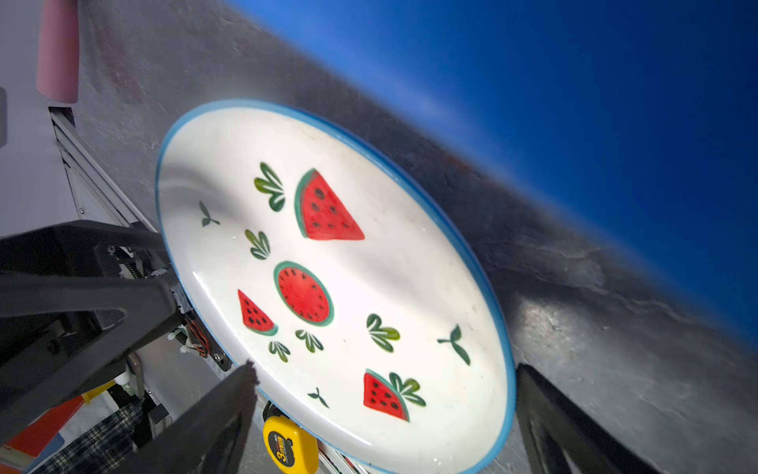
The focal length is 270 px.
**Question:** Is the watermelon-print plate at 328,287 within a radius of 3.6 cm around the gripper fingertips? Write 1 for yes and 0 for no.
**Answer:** 0

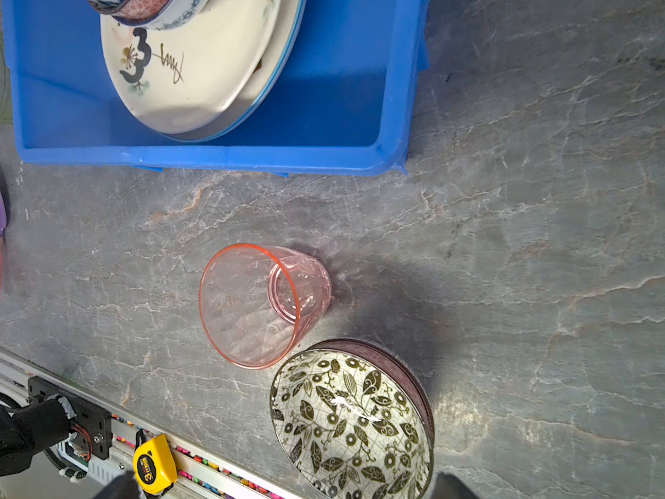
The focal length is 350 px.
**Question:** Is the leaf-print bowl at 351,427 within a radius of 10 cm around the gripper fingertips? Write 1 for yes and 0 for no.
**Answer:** 0

